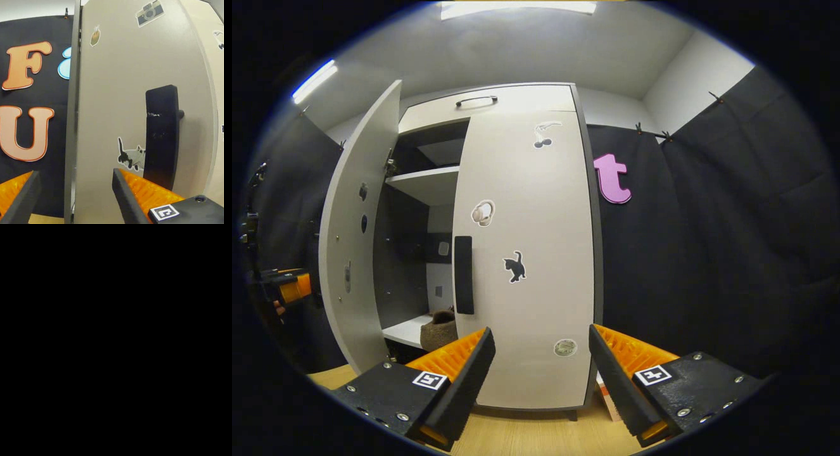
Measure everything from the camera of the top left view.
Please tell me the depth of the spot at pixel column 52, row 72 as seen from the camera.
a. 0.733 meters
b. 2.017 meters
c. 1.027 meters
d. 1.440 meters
a
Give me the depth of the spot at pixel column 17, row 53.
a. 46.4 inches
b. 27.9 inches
b
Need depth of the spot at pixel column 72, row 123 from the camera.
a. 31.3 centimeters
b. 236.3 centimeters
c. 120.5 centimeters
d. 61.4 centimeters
a
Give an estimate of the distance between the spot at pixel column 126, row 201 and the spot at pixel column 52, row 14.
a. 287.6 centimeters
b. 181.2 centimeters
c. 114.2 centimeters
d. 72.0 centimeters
c
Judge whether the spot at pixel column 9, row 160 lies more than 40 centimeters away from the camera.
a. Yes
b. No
a
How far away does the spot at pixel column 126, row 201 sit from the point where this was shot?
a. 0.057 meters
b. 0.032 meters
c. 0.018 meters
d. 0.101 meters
d
